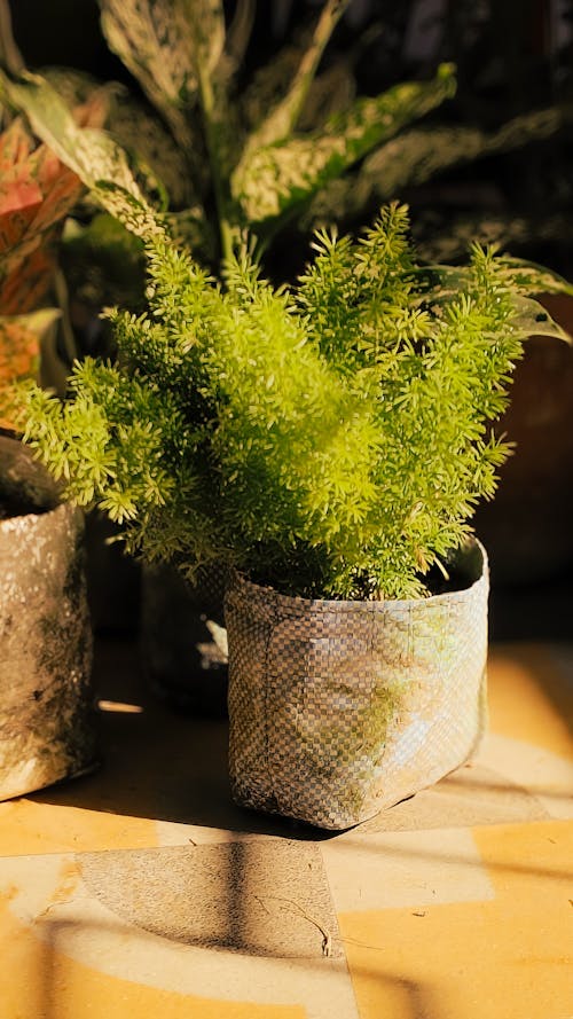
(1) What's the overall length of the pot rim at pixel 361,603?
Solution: about 7.3 in
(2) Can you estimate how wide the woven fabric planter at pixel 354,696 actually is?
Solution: about 6.3 in
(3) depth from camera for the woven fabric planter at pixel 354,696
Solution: about 46.9 in
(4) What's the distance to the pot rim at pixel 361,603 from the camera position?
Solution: about 46.6 in
